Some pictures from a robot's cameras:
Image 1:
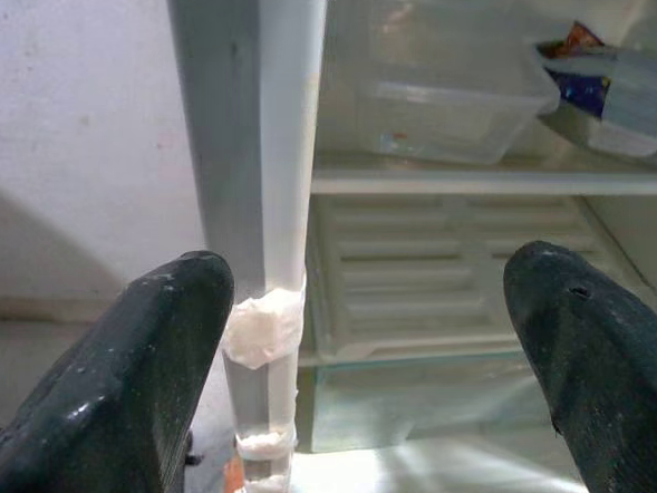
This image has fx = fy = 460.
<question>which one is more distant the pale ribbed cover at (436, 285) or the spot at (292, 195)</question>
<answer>the pale ribbed cover at (436, 285)</answer>
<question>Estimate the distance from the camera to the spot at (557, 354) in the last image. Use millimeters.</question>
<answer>79 mm</answer>
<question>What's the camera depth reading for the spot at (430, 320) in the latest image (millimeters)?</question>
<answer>361 mm</answer>
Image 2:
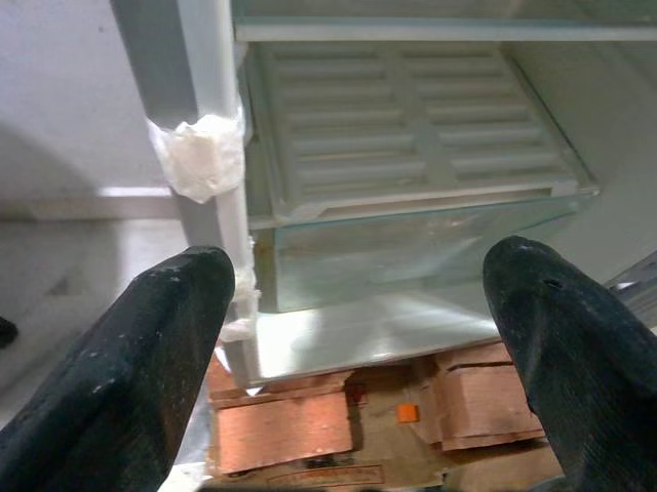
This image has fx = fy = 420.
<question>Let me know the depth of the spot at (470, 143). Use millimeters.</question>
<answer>388 mm</answer>
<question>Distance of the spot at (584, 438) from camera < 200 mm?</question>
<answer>yes</answer>
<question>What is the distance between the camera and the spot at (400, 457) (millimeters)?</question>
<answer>681 mm</answer>
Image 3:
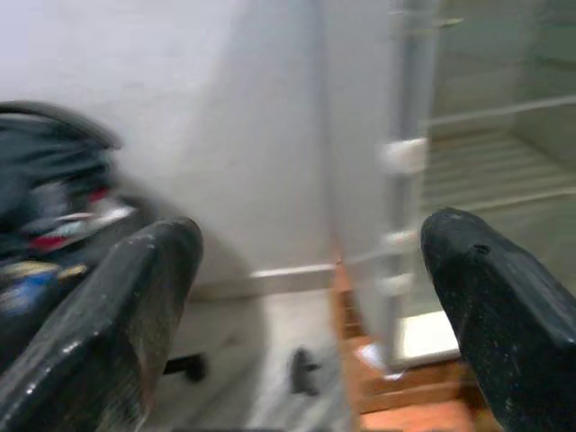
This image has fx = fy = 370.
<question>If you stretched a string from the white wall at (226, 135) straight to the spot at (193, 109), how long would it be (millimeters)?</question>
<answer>94 mm</answer>
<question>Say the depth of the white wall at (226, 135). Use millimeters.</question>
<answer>853 mm</answer>
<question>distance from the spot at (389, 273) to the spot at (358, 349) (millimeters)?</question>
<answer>284 mm</answer>
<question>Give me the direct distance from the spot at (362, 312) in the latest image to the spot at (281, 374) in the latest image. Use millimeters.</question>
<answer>292 mm</answer>
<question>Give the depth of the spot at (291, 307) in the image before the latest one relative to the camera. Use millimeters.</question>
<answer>536 mm</answer>
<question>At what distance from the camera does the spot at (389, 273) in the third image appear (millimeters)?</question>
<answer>512 mm</answer>
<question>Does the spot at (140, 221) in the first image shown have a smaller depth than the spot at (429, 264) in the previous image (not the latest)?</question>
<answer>no</answer>
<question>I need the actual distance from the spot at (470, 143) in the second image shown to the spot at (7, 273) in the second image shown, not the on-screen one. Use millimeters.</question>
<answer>887 mm</answer>
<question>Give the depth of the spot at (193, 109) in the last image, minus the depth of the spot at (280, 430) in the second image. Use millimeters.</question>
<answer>197 mm</answer>
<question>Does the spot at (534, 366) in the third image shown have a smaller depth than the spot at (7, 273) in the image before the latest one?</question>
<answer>yes</answer>
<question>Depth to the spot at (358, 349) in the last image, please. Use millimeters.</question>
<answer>725 mm</answer>
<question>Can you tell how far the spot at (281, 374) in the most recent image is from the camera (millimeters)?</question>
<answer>900 mm</answer>
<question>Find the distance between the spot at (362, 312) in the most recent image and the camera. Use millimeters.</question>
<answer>766 mm</answer>
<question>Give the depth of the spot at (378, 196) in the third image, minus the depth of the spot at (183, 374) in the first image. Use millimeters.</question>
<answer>413 mm</answer>
